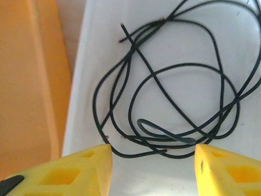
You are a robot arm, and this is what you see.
Sideways adjustment for the white tray at (193, 3)? Report lengths in millimetres. Roughly is fine.
44 right
Find the gripper-frame vertical offset from the pointing axis to the white tray at (193, 3). Report lengths in millimetres. Roughly is fine.
50 up
How much reach is still needed along the approach axis to get level with the white tray at (193, 3)? Report lengths in millimetres. Roughly is fine.
161
